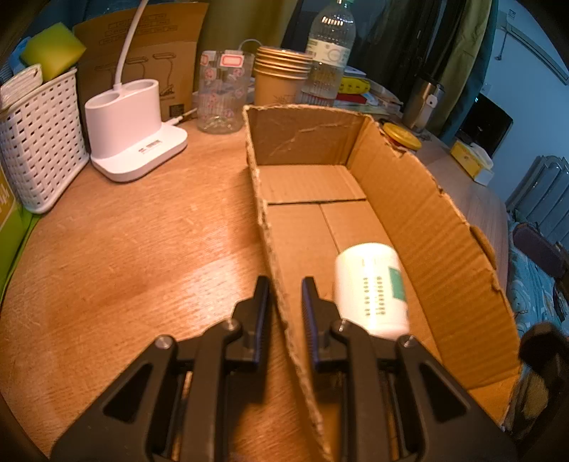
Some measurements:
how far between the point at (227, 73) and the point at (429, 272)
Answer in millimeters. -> 267 mm
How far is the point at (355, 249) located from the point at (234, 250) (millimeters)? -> 81 mm
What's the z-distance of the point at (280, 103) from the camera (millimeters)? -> 248 mm
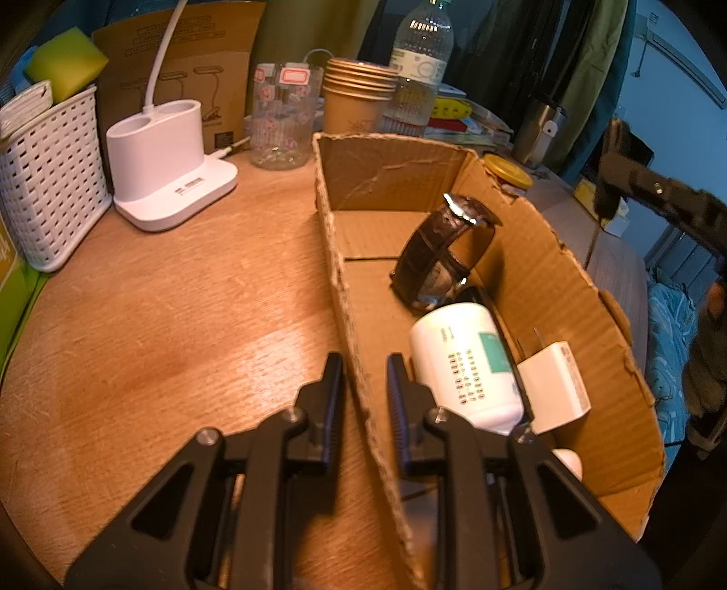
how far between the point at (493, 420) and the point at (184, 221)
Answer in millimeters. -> 226 mm
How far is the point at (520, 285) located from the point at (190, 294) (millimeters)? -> 202 mm
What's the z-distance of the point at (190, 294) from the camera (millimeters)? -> 141 mm
